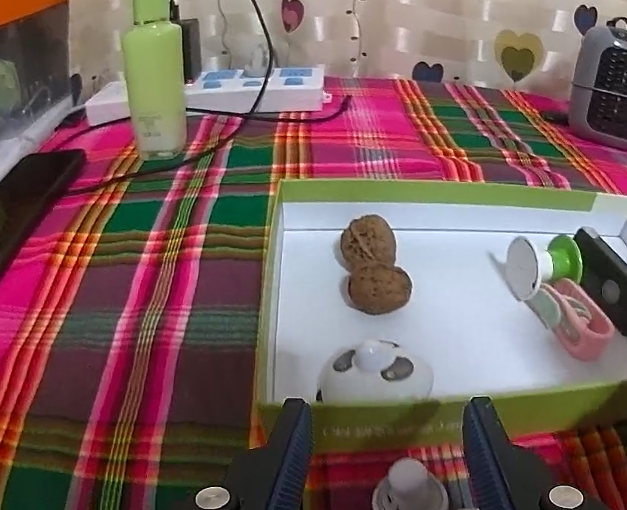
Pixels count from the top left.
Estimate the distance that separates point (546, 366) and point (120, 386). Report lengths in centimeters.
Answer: 19.8 cm.
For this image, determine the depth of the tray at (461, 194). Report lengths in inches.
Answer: 10.0 in.
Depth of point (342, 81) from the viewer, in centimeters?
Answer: 50.7 cm.
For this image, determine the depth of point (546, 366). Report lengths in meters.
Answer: 0.188 m.
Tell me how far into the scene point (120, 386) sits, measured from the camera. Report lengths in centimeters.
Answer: 18.7 cm.
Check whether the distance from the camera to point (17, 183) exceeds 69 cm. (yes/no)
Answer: No.
